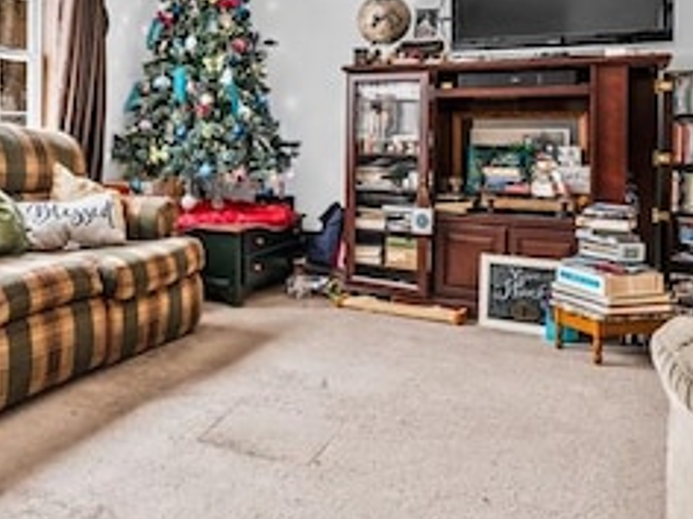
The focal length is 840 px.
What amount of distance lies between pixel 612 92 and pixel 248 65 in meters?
1.98

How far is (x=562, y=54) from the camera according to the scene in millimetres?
4580

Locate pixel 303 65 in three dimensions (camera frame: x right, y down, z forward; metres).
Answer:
(-0.29, -1.28, 5.45)

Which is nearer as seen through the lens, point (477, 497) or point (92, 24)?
point (477, 497)

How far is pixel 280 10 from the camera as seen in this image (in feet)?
17.8

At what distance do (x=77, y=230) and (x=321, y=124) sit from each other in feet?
7.99

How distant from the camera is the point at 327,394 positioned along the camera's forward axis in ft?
10.2

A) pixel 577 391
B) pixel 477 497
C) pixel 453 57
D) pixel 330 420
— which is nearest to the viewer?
pixel 477 497

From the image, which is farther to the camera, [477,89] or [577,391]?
[477,89]

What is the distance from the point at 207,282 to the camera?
4498 millimetres

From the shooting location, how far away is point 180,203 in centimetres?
479

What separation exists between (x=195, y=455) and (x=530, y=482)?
90cm

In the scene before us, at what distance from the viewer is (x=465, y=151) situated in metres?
4.81

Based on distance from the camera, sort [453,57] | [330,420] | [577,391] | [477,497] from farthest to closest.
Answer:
[453,57] > [577,391] > [330,420] > [477,497]

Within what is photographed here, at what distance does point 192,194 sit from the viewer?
489 centimetres

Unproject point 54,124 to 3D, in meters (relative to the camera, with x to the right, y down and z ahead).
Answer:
(-1.59, -0.72, 4.30)

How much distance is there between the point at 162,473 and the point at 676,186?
10.4 ft

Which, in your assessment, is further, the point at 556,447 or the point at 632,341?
the point at 632,341

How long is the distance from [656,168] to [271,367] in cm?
225

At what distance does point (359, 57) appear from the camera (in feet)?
15.8

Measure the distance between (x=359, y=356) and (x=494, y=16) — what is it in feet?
6.80

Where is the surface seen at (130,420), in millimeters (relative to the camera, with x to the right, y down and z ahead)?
(-693, 503, 2668)

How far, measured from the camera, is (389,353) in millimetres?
3743
